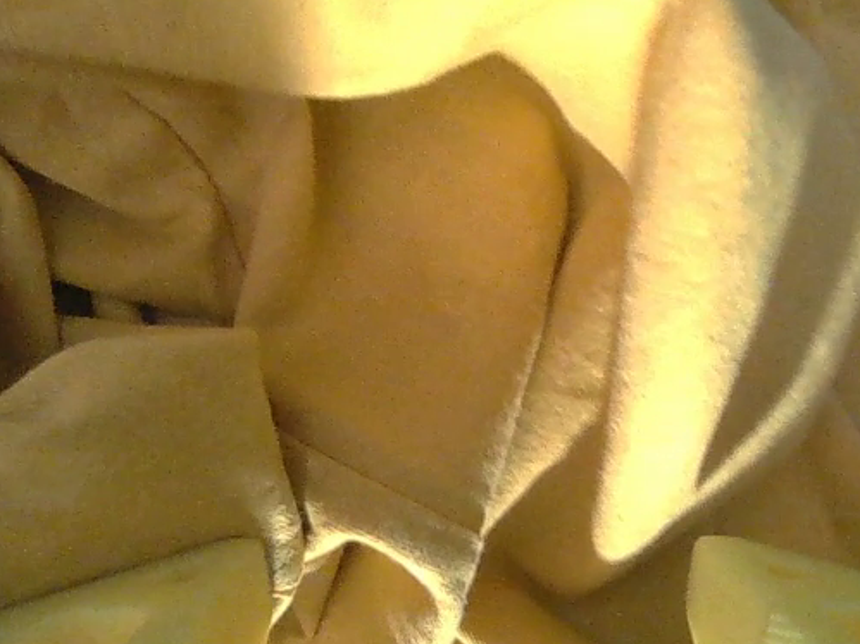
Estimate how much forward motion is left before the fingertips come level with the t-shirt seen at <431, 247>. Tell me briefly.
3.3 cm forward.
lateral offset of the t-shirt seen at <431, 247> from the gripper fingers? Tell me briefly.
Just about 0.7 cm to the left.
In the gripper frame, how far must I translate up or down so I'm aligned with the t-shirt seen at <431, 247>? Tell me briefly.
It's 3.5 cm up.
